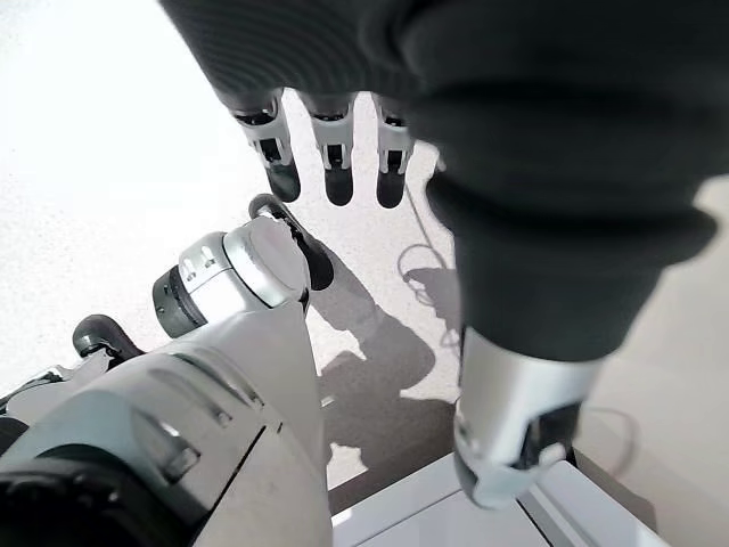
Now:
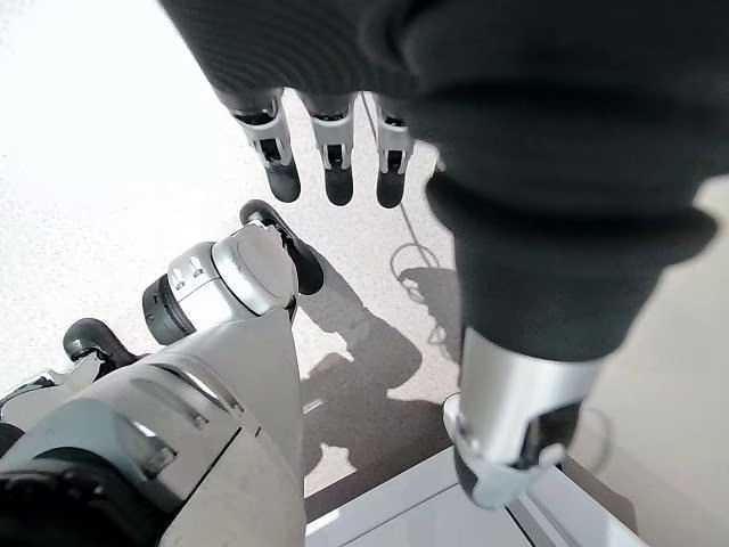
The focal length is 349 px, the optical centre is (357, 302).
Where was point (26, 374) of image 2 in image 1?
[35, 370]
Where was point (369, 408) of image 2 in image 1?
[380, 407]
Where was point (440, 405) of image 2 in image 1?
[452, 403]
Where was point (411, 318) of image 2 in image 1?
[423, 316]
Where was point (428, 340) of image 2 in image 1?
[441, 341]
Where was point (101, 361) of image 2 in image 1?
[111, 358]
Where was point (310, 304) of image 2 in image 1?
[320, 300]
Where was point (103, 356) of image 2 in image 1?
[112, 352]
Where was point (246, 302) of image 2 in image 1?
[259, 293]
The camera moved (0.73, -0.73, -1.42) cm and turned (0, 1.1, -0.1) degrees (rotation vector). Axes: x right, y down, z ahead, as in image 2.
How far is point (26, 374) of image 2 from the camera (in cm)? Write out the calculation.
Same point in image 1: (35, 370)
Lens distortion: too large to triangulate
Depth ~ 62.3 cm
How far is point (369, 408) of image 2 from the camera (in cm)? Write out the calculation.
Same point in image 1: (380, 407)
Lens distortion: small
With the camera's turn undone = (380, 407) rotated by (0, -1.1, 0.1) degrees = (373, 407)
Disparity in x = 373 - 369 = 4 px, too small to triangulate
Depth ~ 75.9 cm
